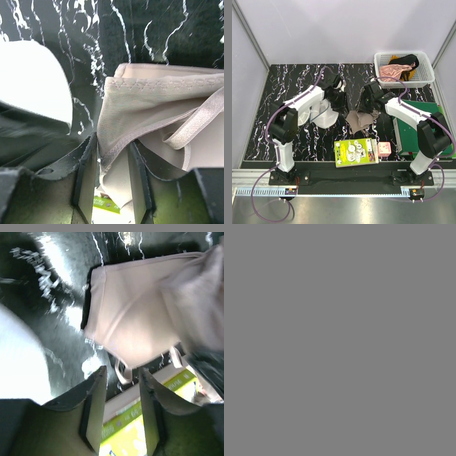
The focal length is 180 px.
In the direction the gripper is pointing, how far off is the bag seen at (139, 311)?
~8.8 cm
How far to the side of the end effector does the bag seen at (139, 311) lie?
right: 1.7 cm
